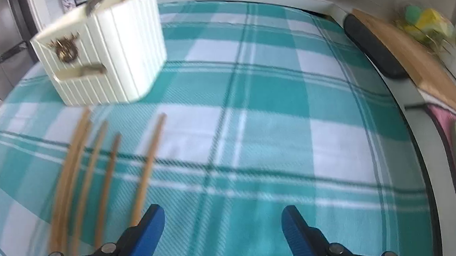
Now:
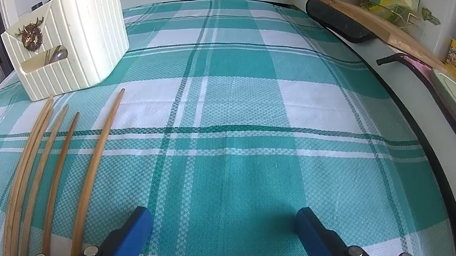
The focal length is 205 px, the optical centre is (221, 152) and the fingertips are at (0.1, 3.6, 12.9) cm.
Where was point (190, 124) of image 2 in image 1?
[229, 163]
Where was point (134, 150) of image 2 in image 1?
[178, 184]
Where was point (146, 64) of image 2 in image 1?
[186, 85]
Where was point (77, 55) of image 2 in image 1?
[116, 73]
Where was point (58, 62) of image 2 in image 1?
[95, 76]
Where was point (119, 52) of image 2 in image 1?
[158, 65]
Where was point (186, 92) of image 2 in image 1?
[225, 126]
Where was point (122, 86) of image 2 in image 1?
[163, 110]
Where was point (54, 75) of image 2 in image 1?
[91, 87]
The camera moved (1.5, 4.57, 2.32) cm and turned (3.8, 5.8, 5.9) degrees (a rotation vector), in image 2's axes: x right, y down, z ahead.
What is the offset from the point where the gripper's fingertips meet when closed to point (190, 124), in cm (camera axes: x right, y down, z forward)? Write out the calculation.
Same point in image 1: (229, 163)
Lens distortion: small
Corrected for the turn = (229, 163) rotated by (-3.8, -5.8, -5.9) degrees = (210, 177)
Shift in y = 177 − 124 = 53 px
Pixels from centre = 177 − 152 = 25 px
Depth = (focal length × move down − pixels from centre × move ahead) ÷ shift = (205 × 4.57 − 25 × 2.32) ÷ 53 = (936.85 − 58) ÷ 53 = 878.85 ÷ 53 = 16.6 cm
Right of the camera = (x − centre x) × depth ÷ focal length = (190 − 221) × 16.6 ÷ 205 = -2.5 cm
Down from the camera = (y − centre y) × depth ÷ focal length = (124 − 152) × 16.6 ÷ 205 = -2.3 cm
From the fingertips = (right, down, depth) − fingertips = (-2.5, -2.3, 16.6) − (0.1, 3.6, 12.9) = (-2.6, -5.9, 3.7) cm
Between the fingers? no
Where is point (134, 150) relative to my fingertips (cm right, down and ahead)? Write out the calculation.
Same point in image 1: (178, 184)
Lens distortion: small
Corrected for the turn = (178, 184) rotated by (-3.8, -5.8, -5.9) degrees = (159, 205)
Shift in y = 205 − 150 = 55 px
Pixels from centre = 205 − 152 = 53 px
Depth = (focal length × move down − pixels from centre × move ahead) ÷ shift = (205 × 4.57 − 53 × 2.32) ÷ 55 = (936.85 − 122.96) ÷ 55 = 813.89 ÷ 55 = 14.8 cm
Right of the camera ≈ -6.8 cm
Down from the camera ≈ -0.2 cm
From the fingertips = (right, down, depth) − fingertips = (-6.8, -0.2, 14.8) − (0.1, 3.6, 12.9) = (-6.9, -3.8, 1.9) cm
Between the fingers? no
